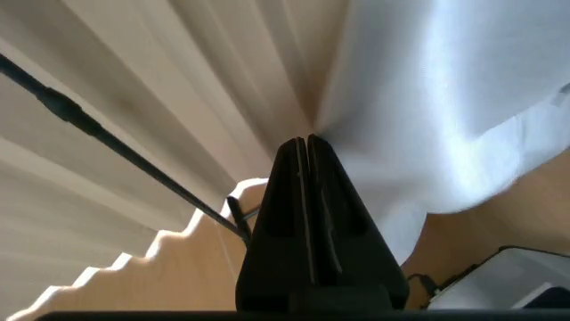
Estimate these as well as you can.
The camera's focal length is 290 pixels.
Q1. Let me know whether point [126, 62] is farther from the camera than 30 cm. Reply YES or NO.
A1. YES

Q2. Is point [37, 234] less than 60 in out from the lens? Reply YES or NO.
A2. YES

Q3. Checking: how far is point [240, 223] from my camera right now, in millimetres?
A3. 968 mm

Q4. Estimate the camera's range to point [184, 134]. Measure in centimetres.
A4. 69.0 cm

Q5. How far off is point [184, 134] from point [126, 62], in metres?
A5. 0.217 m

